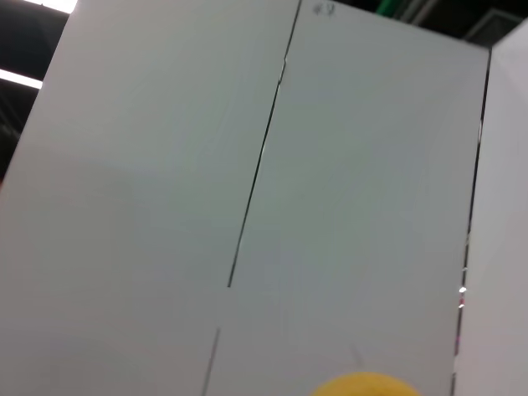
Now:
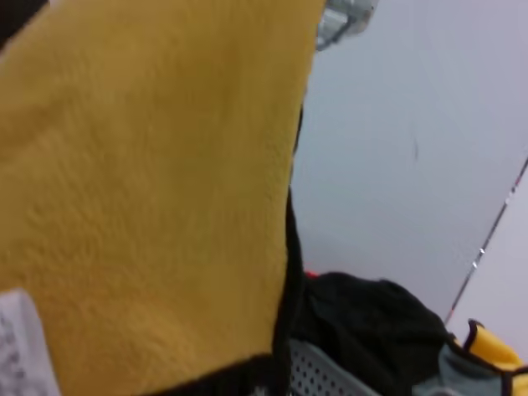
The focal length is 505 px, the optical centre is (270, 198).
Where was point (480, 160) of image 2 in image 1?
[414, 361]
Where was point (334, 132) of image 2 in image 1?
[279, 364]
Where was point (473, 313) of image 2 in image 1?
out of view
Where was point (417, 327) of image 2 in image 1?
out of view
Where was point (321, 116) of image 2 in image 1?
[265, 352]
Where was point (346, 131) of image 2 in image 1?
[290, 361]
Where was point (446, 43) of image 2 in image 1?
[356, 266]
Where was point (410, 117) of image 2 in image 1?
[343, 335]
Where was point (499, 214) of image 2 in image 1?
out of view
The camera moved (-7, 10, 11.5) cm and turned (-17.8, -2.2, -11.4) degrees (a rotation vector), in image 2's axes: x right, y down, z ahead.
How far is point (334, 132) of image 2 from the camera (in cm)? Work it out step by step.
Match in image 1: (279, 364)
Lens distortion: small
Without the rotation = (279, 364) rotated by (17.8, 2.2, 11.4) degrees = (281, 203)
Parallax in y = 203 − 132 = 71 px
Pixels from centre = 203 − 198 = 5 px
Depth = (focal length × move down − pixels from centre × move ahead) / parallax = (505 × 10 − 5 × 11.5) / 71 = (5050 − 57.5) / 71 = 4992.5 / 71 = 70.3 cm
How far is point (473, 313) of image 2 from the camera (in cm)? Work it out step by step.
Match in image 1: out of view, so can't triangulate
Depth by eye ≈ 73.0 cm
